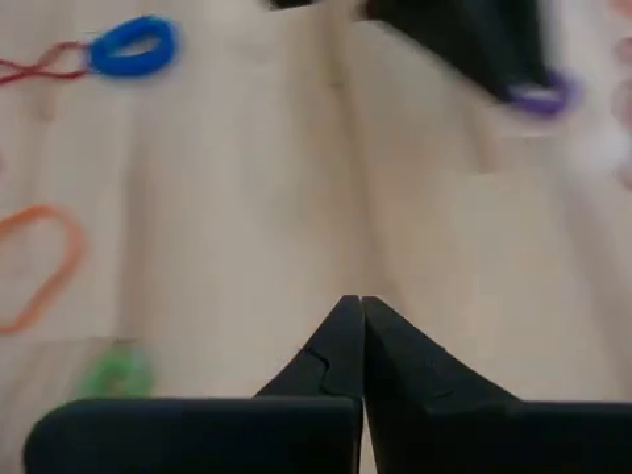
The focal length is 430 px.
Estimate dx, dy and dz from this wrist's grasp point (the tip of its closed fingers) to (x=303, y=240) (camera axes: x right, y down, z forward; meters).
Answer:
(-0.020, -0.017, 0.126)

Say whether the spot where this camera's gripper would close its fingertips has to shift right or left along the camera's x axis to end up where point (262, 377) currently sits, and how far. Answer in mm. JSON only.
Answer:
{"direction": "left", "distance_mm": 38}

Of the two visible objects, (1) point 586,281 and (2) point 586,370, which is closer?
(2) point 586,370

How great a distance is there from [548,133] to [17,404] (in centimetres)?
33.5

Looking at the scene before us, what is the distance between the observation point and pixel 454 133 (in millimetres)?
276

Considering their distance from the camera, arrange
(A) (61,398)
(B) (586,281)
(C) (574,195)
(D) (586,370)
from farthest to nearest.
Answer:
(C) (574,195), (B) (586,281), (D) (586,370), (A) (61,398)

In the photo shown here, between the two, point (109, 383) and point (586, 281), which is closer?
point (109, 383)

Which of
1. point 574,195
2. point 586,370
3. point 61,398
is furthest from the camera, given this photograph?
point 574,195

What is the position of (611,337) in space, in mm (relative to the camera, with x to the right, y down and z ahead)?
(159, 54, 223)

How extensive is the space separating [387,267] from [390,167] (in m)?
0.066

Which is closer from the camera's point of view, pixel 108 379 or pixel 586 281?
pixel 108 379

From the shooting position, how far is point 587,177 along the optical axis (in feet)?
0.884

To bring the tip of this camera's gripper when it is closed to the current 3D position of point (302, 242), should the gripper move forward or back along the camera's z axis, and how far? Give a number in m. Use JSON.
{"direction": "forward", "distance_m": 0.125}

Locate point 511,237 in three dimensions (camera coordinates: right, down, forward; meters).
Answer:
(0.114, 0.000, 0.245)

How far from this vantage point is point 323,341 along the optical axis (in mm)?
77

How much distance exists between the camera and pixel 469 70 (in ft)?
0.615

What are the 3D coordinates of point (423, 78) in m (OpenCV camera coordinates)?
(0.075, -0.110, 0.295)

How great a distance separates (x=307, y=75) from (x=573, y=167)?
7.28 inches

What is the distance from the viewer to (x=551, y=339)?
0.723ft

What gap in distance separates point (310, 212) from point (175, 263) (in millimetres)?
77

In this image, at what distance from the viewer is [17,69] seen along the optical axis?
27.1cm

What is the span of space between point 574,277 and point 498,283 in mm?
47

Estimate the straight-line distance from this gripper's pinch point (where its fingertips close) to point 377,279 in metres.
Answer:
0.121

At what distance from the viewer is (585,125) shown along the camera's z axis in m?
0.289

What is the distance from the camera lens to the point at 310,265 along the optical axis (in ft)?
0.750

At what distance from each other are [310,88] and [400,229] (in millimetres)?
114

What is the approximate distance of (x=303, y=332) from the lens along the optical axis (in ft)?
0.698
